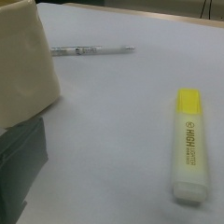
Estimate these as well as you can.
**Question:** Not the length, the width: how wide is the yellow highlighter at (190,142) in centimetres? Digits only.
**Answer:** 2.4

